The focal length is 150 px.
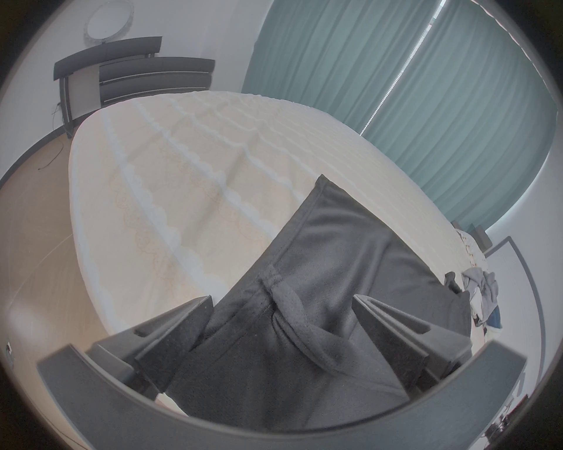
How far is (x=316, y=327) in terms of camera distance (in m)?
0.099

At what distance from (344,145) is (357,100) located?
1.129m

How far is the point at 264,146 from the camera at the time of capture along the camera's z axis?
9.86 inches

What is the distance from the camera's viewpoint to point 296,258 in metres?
0.141

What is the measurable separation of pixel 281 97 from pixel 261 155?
1.809 metres

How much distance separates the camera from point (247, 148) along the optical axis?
226mm

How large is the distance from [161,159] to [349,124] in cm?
161.4

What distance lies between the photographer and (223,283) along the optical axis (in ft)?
0.355

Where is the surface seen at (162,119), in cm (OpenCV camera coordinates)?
(-21.3, -19.0, 19.7)

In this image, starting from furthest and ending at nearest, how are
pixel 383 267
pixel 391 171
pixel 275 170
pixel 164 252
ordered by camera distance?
pixel 391 171 → pixel 275 170 → pixel 383 267 → pixel 164 252

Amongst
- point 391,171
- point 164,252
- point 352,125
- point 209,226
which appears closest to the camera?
point 164,252

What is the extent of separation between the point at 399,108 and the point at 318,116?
911 mm

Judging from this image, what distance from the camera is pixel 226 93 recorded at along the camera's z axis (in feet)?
1.268

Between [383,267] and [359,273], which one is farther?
[383,267]

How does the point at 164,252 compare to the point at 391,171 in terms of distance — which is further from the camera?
the point at 391,171

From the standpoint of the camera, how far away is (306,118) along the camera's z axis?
1.822ft

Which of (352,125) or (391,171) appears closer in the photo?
(391,171)

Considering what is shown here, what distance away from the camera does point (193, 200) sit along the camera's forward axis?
0.136 metres

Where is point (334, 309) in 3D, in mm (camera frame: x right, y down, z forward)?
(48, 74, 119)

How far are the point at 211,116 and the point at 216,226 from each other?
28.0 centimetres

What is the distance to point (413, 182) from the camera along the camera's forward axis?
912mm

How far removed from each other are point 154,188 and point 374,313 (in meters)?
0.205

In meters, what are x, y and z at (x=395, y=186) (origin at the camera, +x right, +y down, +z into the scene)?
(0.435, -0.147, 0.482)
